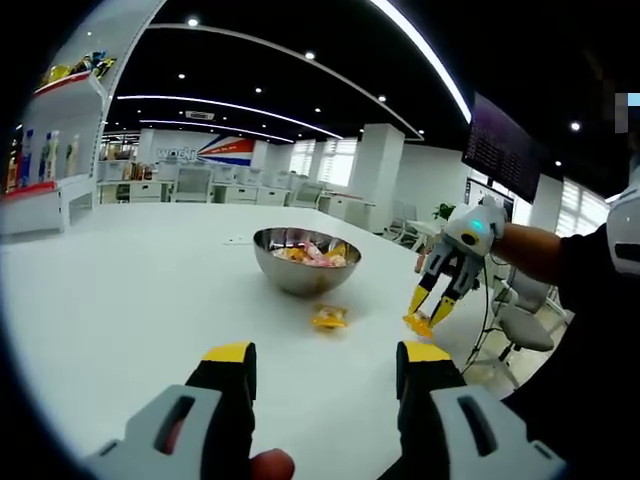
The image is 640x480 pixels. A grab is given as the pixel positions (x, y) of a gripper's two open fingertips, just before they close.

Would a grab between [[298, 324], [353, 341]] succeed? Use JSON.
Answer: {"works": false, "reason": "slips"}

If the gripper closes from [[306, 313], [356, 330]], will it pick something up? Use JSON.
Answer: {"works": true}

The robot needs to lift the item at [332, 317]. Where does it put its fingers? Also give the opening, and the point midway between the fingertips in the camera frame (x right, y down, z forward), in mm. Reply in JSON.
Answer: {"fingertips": [[306, 311], [353, 327]], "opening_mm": 78, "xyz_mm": [4, 119, 316]}

